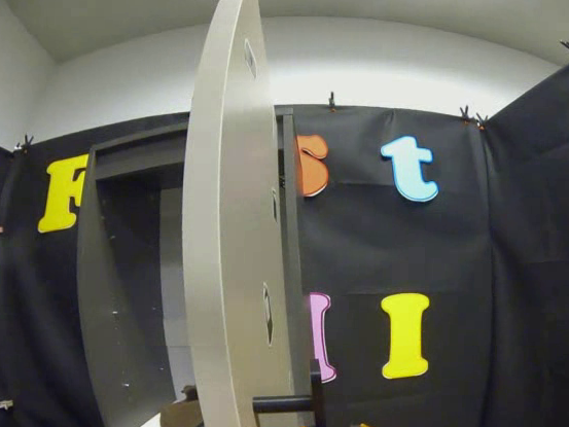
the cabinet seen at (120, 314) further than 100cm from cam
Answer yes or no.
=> No.
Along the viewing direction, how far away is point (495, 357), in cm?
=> Approximately 89.8cm.
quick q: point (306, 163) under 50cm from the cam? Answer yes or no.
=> No.
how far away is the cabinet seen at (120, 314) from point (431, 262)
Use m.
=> Approximately 0.929m.
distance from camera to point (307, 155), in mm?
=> Approximately 1137mm.
